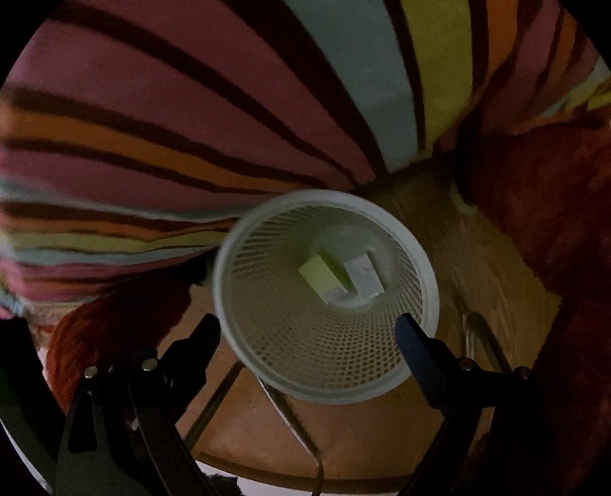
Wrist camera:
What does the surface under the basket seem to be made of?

Wood

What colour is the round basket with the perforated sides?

White

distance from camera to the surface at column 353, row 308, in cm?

The depth is 39.1 cm.

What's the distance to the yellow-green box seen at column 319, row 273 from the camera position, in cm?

That's 39.6 cm.

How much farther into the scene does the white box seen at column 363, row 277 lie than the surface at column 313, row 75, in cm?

The gap is 29.7 cm.

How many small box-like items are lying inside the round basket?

There are two small box-like items in the basket.

